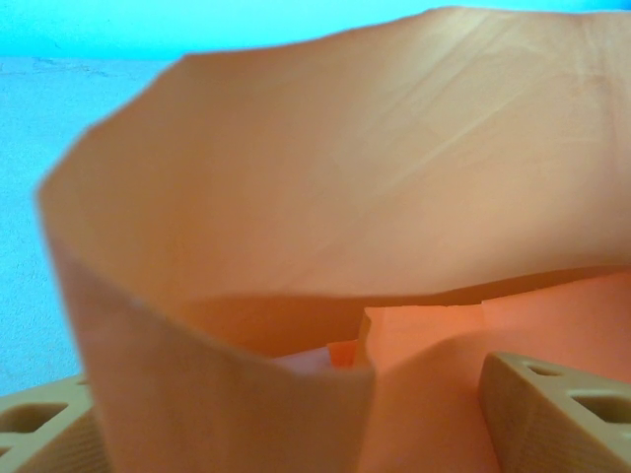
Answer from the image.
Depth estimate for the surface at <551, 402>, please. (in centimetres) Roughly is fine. 7
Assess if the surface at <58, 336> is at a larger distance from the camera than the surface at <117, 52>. No.
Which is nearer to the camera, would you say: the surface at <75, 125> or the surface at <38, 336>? surface at <38, 336>
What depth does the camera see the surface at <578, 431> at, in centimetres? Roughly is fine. 6
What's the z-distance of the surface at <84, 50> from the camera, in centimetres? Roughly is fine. 45
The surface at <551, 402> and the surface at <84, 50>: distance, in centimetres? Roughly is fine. 56
